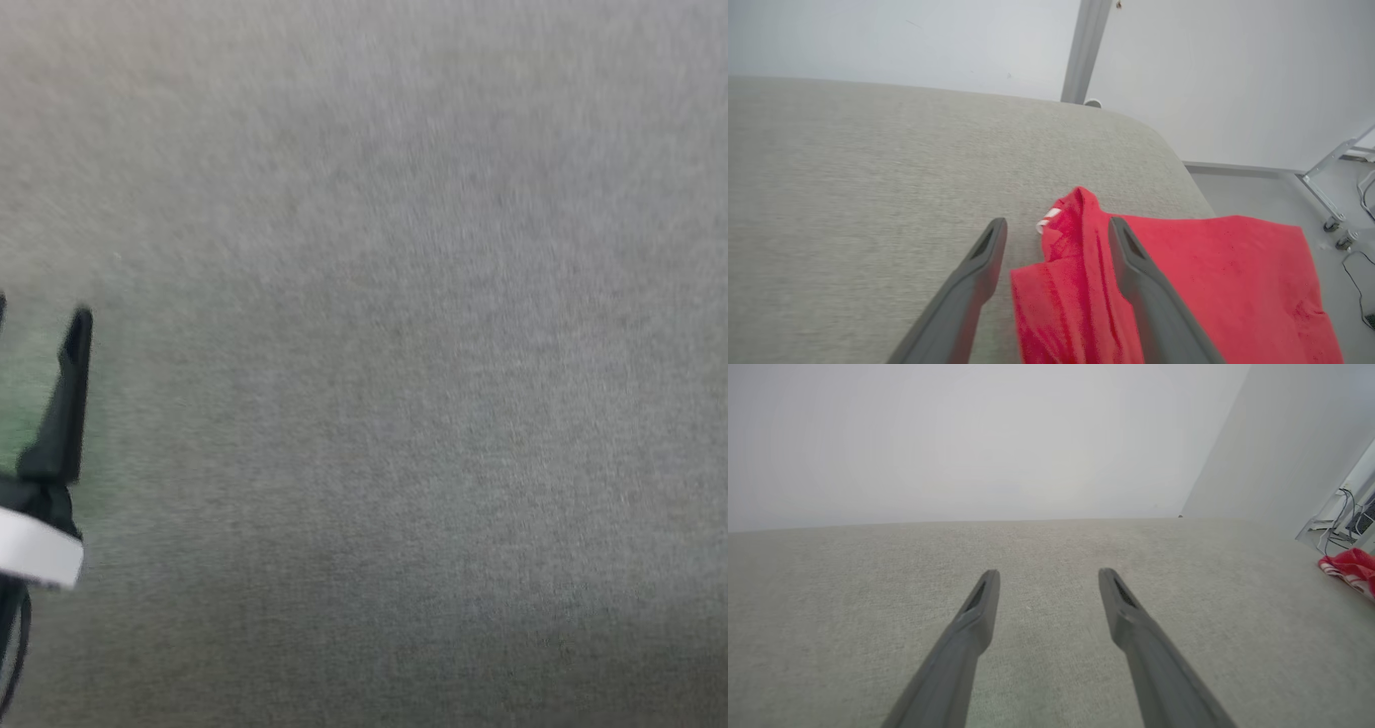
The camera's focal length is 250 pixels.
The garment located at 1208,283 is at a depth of 16.2 centimeters.
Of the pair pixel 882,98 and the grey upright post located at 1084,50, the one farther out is the grey upright post located at 1084,50.
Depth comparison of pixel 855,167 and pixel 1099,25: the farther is pixel 1099,25.
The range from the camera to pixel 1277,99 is 70.3 centimeters.
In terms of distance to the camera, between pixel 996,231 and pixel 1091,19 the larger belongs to pixel 1091,19.
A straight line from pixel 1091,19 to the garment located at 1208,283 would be 41.6 centimeters long.
